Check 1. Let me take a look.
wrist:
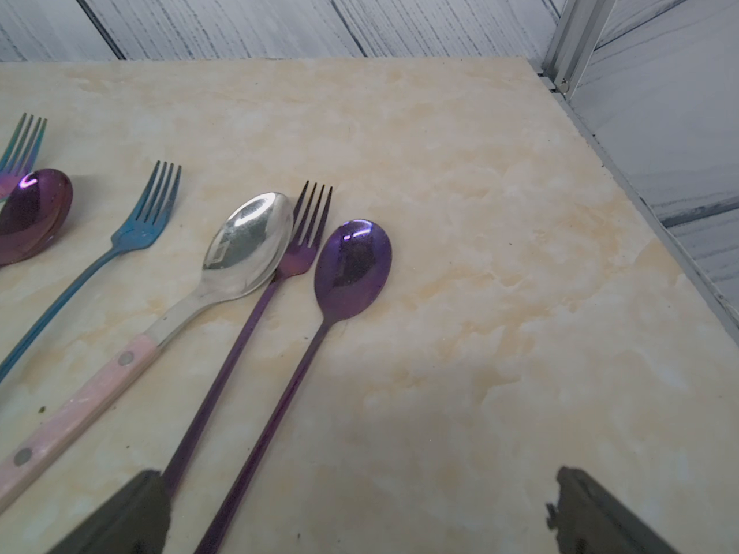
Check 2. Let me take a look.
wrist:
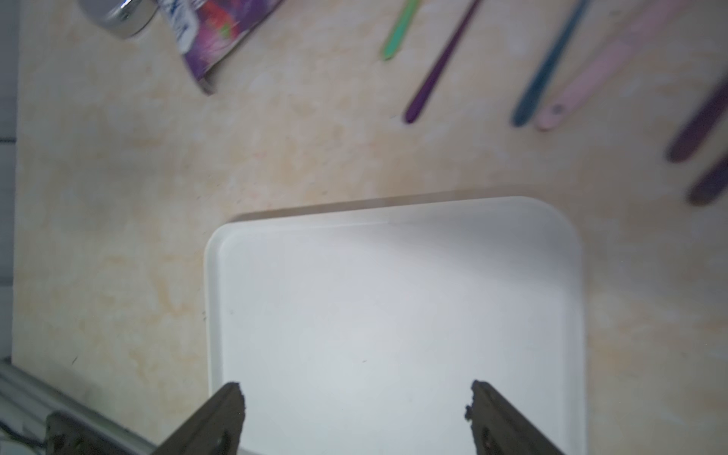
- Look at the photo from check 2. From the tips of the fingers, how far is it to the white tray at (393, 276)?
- ~4.3in
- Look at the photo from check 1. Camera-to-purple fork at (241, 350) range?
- ~7.1in
